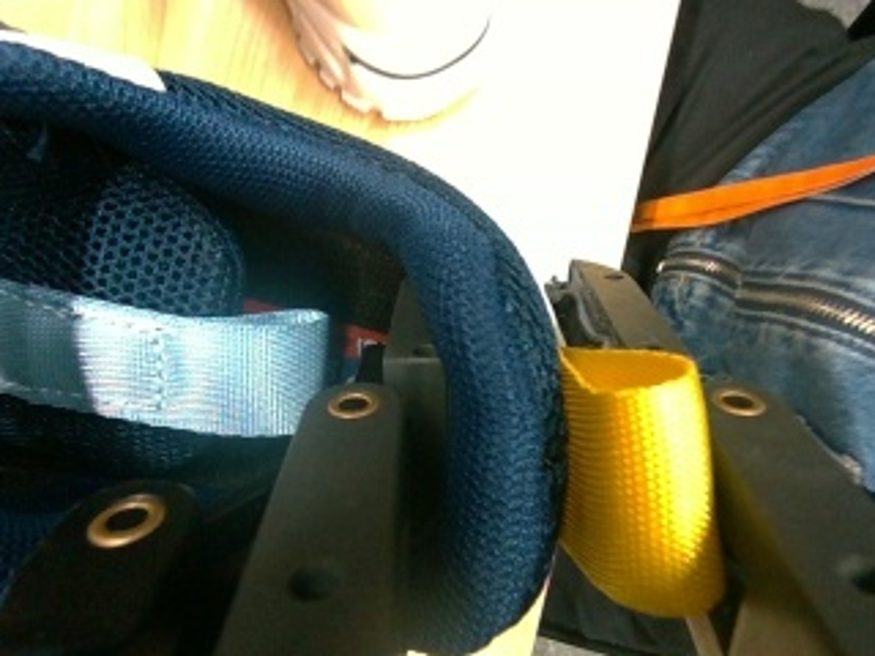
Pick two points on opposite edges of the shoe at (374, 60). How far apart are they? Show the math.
Actual size ≈ 7.4 cm
Opposite edges: (310, 60), (482, 60)
Size in the image = 482 − 310 = 172 px
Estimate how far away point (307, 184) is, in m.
0.09
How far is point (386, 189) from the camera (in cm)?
9.1
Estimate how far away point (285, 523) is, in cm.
5.8
